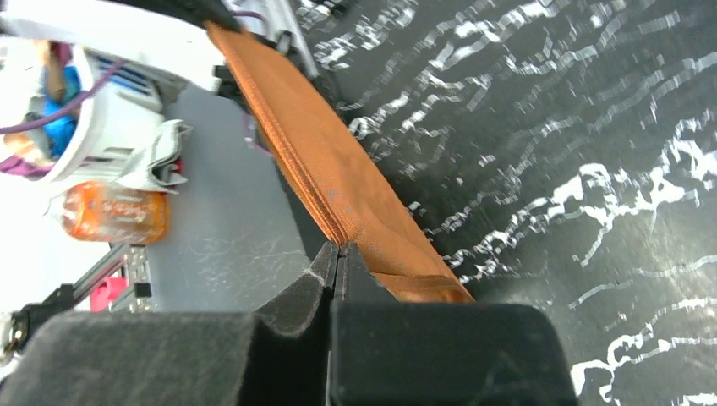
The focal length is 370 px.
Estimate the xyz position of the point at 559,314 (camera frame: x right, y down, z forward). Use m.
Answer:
(0.180, 0.097, 0.327)

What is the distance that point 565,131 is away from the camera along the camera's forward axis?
1.138ft

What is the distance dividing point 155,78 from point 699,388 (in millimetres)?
906

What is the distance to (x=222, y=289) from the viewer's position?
0.58 meters

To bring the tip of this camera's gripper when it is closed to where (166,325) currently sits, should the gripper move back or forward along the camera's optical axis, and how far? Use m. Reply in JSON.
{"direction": "back", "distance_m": 0.117}

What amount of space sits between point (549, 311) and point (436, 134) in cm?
21.6

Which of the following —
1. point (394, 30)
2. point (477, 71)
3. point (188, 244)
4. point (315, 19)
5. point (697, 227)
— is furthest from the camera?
point (188, 244)

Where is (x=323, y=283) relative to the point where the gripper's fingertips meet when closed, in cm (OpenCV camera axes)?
(-0.2, 0.3, -5.3)

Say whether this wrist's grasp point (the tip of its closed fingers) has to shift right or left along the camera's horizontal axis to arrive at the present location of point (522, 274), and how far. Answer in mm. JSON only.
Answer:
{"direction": "right", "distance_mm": 164}

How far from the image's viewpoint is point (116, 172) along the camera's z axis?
70.9 cm

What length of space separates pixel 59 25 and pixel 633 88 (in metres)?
0.54

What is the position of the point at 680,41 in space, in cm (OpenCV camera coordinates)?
(27.4, -14.0, 31.0)

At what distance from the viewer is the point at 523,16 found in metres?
0.39

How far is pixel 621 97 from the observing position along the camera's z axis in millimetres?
327

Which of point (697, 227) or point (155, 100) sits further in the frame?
point (155, 100)

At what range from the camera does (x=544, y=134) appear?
357 mm

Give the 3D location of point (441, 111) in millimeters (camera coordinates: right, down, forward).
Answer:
(95, -110, 422)

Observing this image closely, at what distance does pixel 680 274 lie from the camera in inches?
11.29

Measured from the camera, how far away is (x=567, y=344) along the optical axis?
320 mm

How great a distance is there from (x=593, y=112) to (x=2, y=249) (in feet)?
4.41

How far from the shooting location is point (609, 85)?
333 millimetres

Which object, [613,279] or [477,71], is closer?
[613,279]

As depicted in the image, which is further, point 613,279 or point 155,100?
point 155,100

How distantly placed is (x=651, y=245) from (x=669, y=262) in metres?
0.02

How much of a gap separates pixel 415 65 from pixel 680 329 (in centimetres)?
36.5

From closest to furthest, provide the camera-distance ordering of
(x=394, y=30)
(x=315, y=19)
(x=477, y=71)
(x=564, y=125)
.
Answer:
(x=564, y=125), (x=477, y=71), (x=394, y=30), (x=315, y=19)

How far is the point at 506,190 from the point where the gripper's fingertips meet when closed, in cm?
27.2
